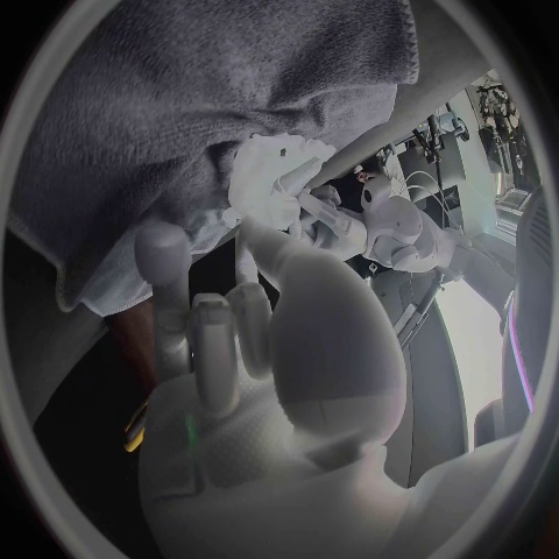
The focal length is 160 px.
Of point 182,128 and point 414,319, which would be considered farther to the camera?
point 414,319

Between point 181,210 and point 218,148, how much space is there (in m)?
0.048

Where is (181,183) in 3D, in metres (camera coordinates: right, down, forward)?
(-0.052, -0.043, 0.072)

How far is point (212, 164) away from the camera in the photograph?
3.04 inches

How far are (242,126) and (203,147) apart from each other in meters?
0.019

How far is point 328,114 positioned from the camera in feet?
0.270

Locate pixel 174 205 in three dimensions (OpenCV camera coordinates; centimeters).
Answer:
(-6.4, -3.8, 8.4)

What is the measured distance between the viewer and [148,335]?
0.164 m

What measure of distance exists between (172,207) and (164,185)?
3.9 cm

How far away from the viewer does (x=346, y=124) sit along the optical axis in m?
0.102

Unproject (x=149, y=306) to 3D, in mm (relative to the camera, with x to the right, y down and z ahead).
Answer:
(-170, 30, 173)

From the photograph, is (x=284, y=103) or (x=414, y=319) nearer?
(x=284, y=103)

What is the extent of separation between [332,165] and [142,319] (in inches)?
17.33

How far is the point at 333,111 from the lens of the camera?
0.269 feet

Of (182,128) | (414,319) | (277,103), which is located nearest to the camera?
(182,128)

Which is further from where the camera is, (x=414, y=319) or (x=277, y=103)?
(x=414, y=319)

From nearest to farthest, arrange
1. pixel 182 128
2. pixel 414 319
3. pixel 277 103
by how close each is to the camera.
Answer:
pixel 182 128, pixel 277 103, pixel 414 319

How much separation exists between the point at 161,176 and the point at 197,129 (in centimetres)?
2.2

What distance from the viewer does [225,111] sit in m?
0.047

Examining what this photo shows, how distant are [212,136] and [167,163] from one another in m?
0.020

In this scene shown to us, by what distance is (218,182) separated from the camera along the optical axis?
98 millimetres

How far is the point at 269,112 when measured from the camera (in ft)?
0.208

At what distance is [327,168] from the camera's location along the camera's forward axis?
0.325 meters
